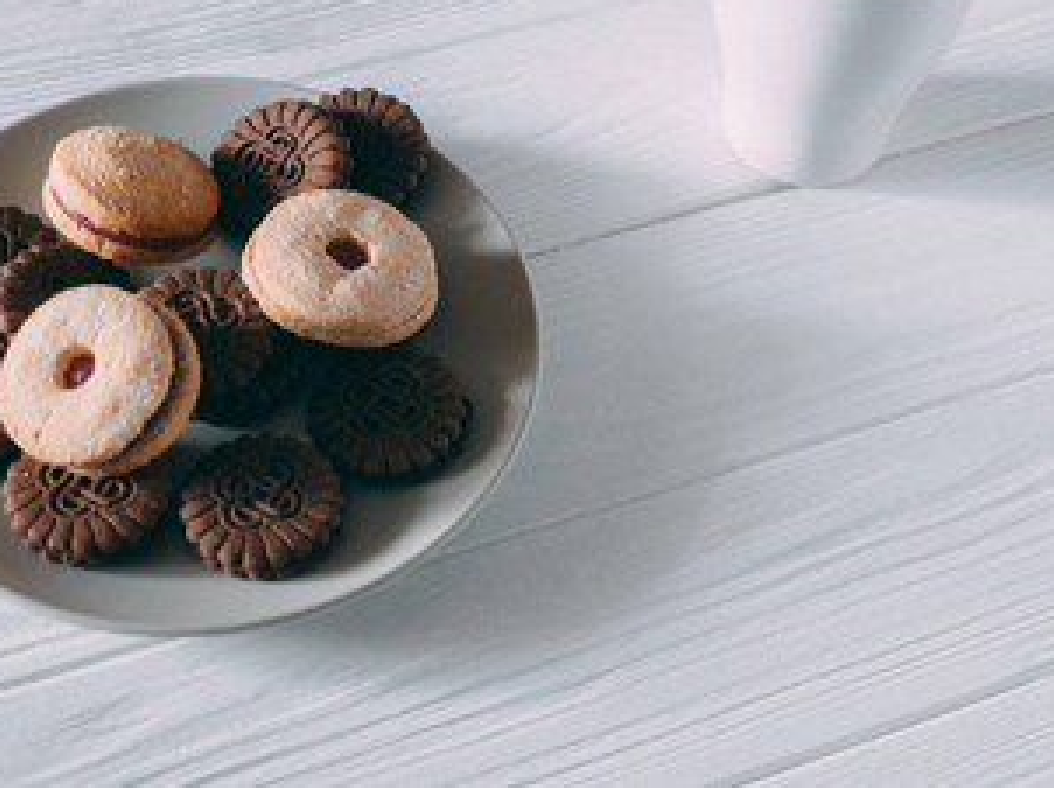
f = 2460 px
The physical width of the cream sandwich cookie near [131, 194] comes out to 5.2 cm.
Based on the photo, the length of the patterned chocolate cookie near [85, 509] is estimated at 4.4 cm.
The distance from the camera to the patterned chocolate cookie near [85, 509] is 67.8 cm.
